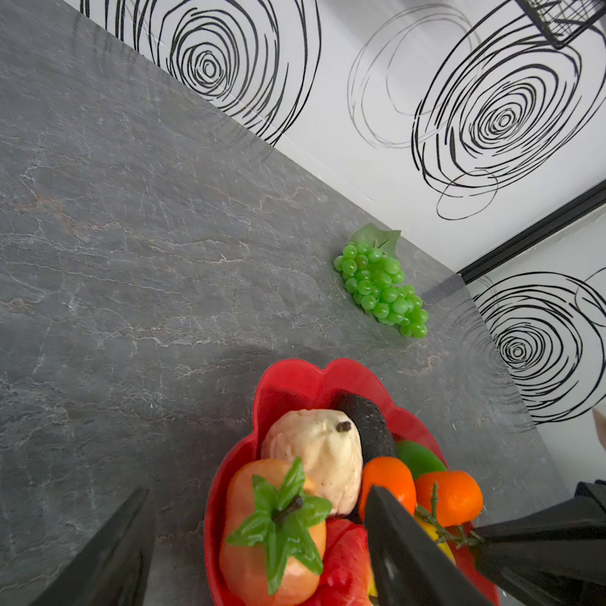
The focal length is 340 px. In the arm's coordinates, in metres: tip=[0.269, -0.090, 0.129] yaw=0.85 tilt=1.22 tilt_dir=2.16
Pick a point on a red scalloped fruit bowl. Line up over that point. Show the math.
Red scalloped fruit bowl: at (294, 386)
Going straight down, the gripper lands at: (114, 547)
Gap right in the image: about 0.093 m
Gap up in the image: about 0.095 m
Image right, in the arm's axes = (cos(yaw), sin(yaw)) = (cos(0.85), sin(0.85)) = (0.660, 0.751)
Image up, in the arm's axes = (-sin(yaw), cos(yaw)) = (-0.751, 0.660)
Move = gap right * image right + gap up * image up = 0.093 * (0.660, 0.751) + 0.095 * (-0.751, 0.660) = (-0.010, 0.133) m
New position = tip + move = (0.269, -0.090) + (-0.010, 0.133) = (0.259, 0.043) m
Distance to move = sqrt((-0.010)^2 + 0.133^2) = 0.133 m
Lined up to begin with (within 0.02 m)? 0.133 >= 0.02, so no
